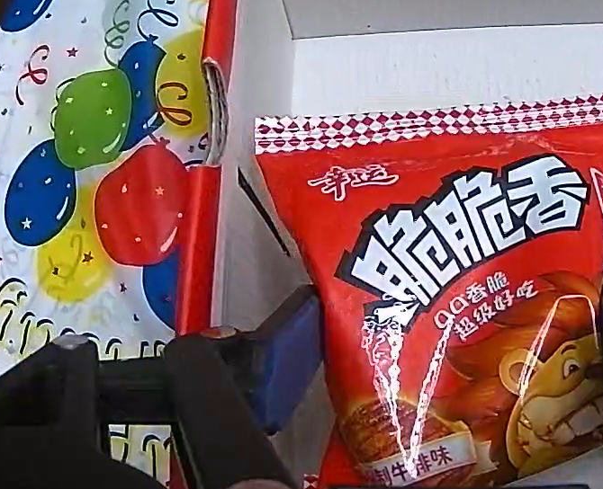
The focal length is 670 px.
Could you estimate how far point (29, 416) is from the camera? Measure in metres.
0.091 metres
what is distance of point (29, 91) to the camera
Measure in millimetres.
310 millimetres
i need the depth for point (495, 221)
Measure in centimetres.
15.1 centimetres
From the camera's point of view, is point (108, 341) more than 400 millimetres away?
no
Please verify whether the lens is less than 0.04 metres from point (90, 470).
no
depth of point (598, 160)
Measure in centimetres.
15.6 centimetres
